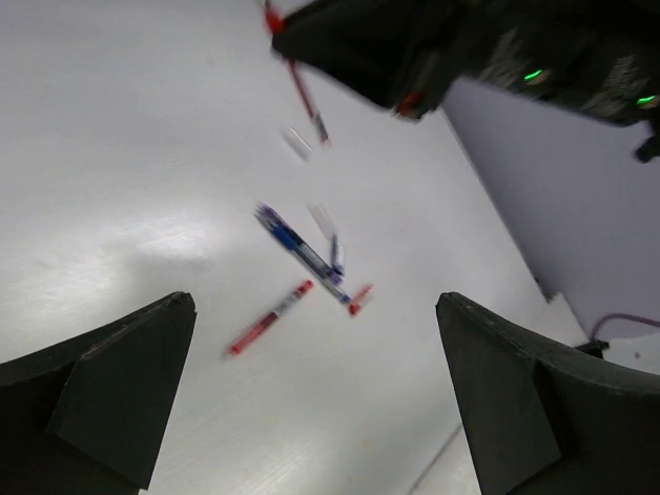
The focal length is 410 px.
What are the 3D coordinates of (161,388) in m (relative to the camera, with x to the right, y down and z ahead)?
(-0.051, 0.042, 0.122)

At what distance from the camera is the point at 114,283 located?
31.3cm

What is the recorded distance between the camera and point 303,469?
346 millimetres

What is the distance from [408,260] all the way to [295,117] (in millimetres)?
232

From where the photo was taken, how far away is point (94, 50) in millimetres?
380

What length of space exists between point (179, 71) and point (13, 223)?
228 millimetres

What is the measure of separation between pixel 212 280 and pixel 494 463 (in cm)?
30.2

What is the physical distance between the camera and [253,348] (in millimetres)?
362

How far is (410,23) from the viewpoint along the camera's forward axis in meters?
0.207

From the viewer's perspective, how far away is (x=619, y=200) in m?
0.675

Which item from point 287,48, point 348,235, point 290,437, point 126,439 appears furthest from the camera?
point 348,235

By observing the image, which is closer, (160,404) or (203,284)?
(160,404)

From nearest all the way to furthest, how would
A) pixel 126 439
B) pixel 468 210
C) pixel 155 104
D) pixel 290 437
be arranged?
pixel 126 439 < pixel 290 437 < pixel 155 104 < pixel 468 210

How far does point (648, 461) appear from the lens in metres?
0.055

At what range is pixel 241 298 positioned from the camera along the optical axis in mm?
374

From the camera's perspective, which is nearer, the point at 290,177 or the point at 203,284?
the point at 203,284

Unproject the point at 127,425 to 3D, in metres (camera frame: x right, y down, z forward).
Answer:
(-0.051, 0.045, 0.102)

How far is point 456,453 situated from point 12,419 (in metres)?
0.485

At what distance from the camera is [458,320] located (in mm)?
127

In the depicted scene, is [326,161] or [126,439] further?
[326,161]

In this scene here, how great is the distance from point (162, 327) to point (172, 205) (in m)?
0.268

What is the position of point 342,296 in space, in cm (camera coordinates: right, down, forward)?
(1.3, 5.3, 44.4)

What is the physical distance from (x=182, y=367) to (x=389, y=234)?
42.2cm
